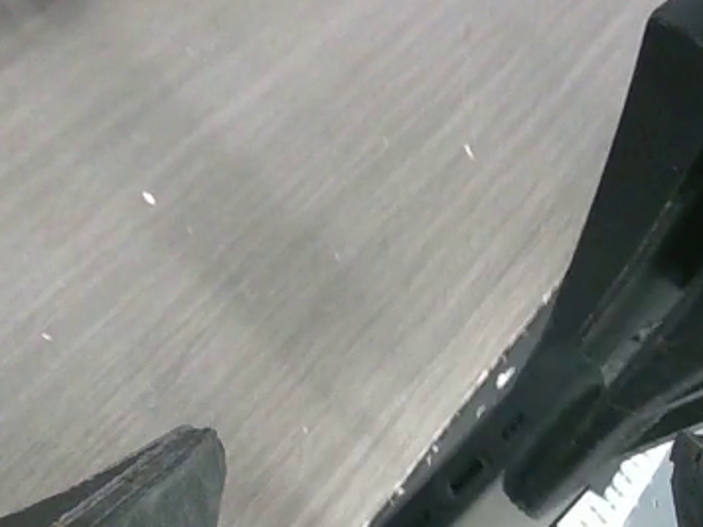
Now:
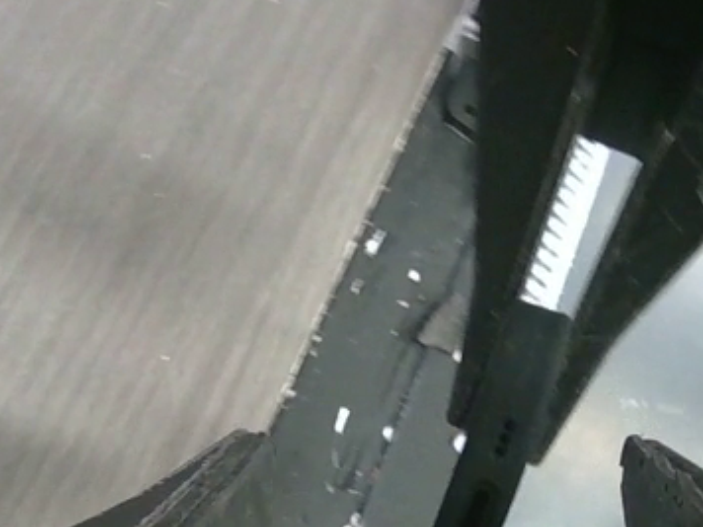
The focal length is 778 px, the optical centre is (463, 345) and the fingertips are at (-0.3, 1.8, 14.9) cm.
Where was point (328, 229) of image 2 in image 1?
[469, 355]
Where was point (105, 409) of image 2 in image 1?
[245, 460]
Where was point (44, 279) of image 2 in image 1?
[229, 336]
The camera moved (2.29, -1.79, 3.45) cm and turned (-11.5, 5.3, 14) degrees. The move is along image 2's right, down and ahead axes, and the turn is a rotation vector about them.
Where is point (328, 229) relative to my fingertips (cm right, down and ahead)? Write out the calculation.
Match in image 1: (469, 355)
Lens distortion: small
With the camera's turn undone = (469, 355) rotated by (11.5, -5.3, -14) degrees = (380, 205)
Parallax in x = 380 - 328 = 52 px
Pixels from centre = 380 - 463 = -83 px
Depth = (focal length * move right - pixels from centre * move ahead) / parallax = (778 * 2.29 - (-83) * 3.45) / 52 = (1781.62 - (-286.35)) / 52 = 2067.97 / 52 = 39.8 cm
Right of the camera = (x - centre x) * depth / focal length = (328 - 463) * 39.8 / 778 = -6.9 cm
Down from the camera = (y - centre y) * depth / focal length = (229 - 345) * 39.8 / 778 = -5.9 cm
From the fingertips = (right, down, depth) - fingertips = (-6.9, -5.9, 39.8) - (-0.3, 1.8, 14.9) = (-6.6, -7.7, 24.9) cm
Between the fingers? no
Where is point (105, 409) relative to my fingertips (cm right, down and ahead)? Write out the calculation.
Match in image 1: (245, 460)
Lens distortion: small
With the camera's turn undone = (245, 460) rotated by (11.5, -5.3, -14) degrees = (186, 364)
Parallax in x = 186 - 105 = 81 px
Pixels from centre = 186 - 463 = -277 px
Depth = (focal length * move right - pixels from centre * move ahead) / parallax = (778 * 2.29 - (-277) * 3.45) / 81 = (1781.62 - (-955.65)) / 81 = 2737.27 / 81 = 33.8 cm
Right of the camera = (x - centre x) * depth / focal length = (105 - 463) * 33.8 / 778 = -15.6 cm
Down from the camera = (y - centre y) * depth / focal length = (409 - 345) * 33.8 / 778 = 2.8 cm
From the fingertips = (right, down, depth) - fingertips = (-15.6, 2.8, 33.8) - (-0.3, 1.8, 14.9) = (-15.3, 1.0, 18.9) cm
Between the fingers? no
